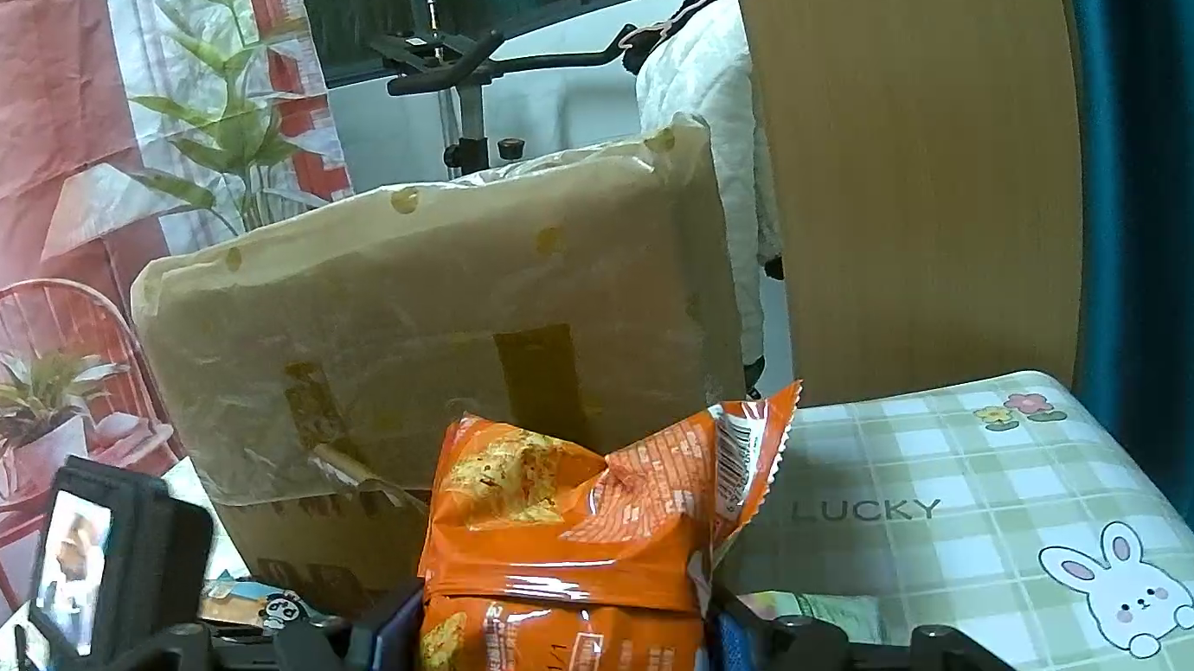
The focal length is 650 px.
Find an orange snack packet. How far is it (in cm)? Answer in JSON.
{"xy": [564, 567], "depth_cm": 11.5}
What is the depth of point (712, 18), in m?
0.69
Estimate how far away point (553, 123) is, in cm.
146.4
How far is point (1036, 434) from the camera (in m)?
0.35
